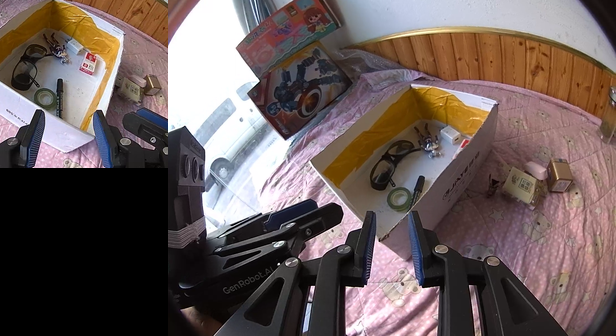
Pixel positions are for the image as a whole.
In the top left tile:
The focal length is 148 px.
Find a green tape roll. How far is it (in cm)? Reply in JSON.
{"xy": [44, 98], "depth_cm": 31.3}
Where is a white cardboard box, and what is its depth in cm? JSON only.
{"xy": [1, 90], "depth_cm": 18.4}
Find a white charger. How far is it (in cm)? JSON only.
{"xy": [73, 47], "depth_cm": 42.6}
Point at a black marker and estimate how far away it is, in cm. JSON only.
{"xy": [60, 97], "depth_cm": 31.6}
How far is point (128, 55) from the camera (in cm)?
52.8
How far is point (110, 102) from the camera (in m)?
0.363
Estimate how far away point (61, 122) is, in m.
0.171
